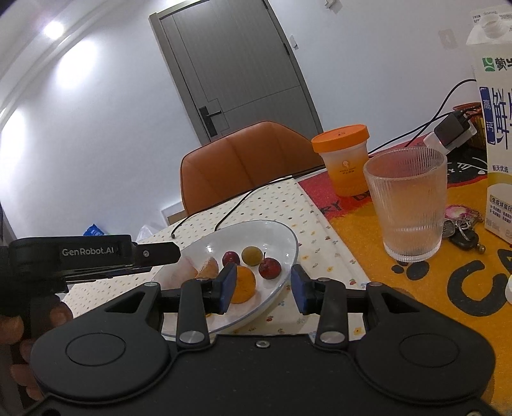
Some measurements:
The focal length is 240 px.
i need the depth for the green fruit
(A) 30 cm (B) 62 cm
A
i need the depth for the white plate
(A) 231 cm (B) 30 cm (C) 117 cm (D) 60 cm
B
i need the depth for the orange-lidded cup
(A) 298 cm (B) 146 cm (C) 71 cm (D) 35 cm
D
